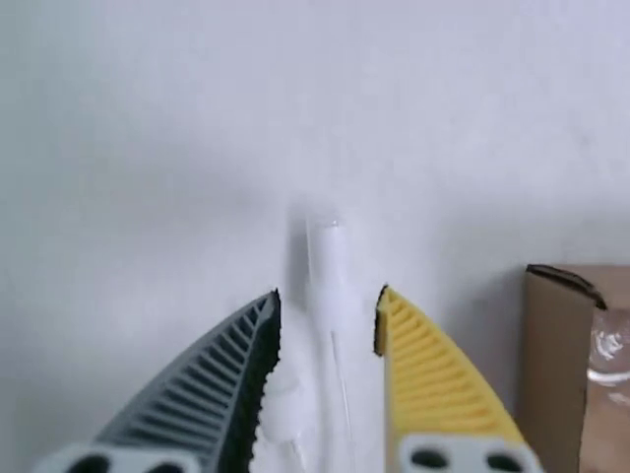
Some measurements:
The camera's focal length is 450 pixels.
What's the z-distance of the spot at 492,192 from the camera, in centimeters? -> 18.5 centimeters
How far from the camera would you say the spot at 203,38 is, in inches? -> 7.1 inches
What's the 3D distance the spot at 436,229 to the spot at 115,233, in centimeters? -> 13.4 centimeters
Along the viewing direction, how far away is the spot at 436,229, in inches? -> 7.4 inches
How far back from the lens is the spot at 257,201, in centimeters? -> 18.6 centimeters
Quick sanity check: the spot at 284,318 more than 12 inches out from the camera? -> no
